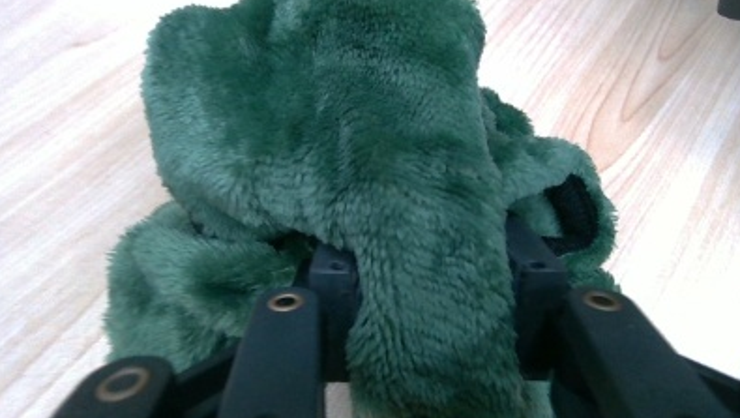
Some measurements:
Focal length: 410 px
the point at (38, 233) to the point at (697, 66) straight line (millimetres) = 320
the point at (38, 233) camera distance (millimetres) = 160
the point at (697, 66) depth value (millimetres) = 212
